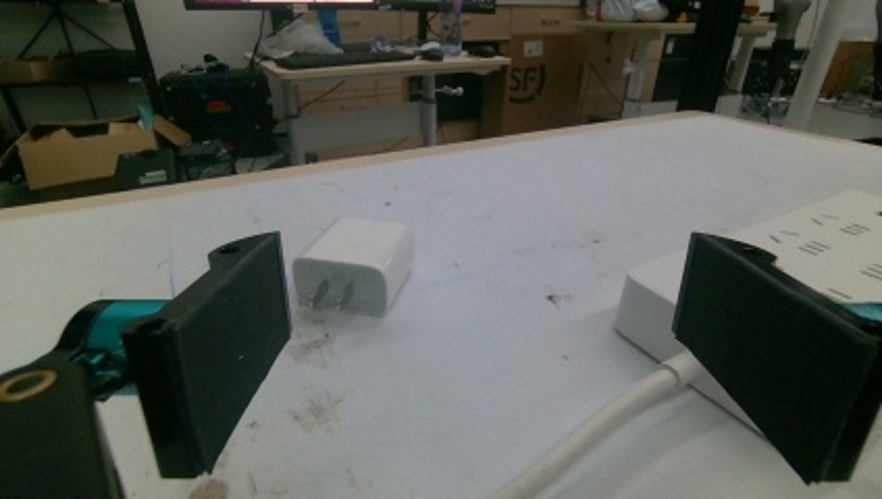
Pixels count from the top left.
If the power strip shifted slightly right in the frame, would the horizontal distance between the power strip and the white plug adapter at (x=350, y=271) shrink? no
Coming at the white plug adapter from the side opposite the power strip: is that the left or right in the camera image? left
